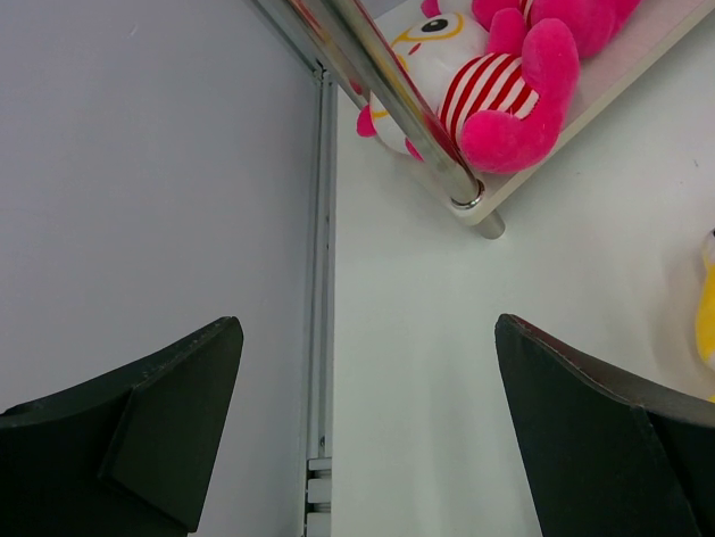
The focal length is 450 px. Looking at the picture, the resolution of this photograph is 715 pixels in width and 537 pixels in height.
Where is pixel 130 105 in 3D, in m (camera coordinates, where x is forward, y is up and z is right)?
(0.435, 0.160, -0.223)

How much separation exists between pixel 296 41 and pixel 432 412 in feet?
2.036

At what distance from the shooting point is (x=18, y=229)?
1.051 feet

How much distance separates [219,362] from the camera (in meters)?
0.130

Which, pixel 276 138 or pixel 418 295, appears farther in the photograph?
pixel 276 138

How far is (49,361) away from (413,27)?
0.381 meters

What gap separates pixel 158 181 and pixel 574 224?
390 millimetres

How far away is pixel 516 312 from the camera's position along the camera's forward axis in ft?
1.229

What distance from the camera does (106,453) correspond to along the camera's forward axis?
0.075 meters

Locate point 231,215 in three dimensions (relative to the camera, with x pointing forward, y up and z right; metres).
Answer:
(0.508, 0.060, -0.144)

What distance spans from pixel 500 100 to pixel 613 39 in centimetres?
12.7

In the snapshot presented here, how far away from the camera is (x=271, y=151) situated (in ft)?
1.977

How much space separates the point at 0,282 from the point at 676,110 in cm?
53.3

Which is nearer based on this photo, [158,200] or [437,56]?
[437,56]

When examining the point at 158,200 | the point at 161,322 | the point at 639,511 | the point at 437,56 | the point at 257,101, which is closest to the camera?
the point at 639,511

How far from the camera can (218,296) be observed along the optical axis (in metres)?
0.461

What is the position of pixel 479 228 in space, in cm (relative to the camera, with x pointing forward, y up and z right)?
(40.8, 3.7, 11.2)

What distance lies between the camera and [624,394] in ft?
0.262

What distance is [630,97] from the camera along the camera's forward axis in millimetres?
394

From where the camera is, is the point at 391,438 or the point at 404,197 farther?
the point at 404,197

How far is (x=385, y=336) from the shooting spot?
0.439m

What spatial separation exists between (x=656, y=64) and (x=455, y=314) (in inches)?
11.36

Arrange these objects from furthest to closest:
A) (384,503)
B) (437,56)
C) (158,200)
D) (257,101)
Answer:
(257,101) → (158,200) → (384,503) → (437,56)
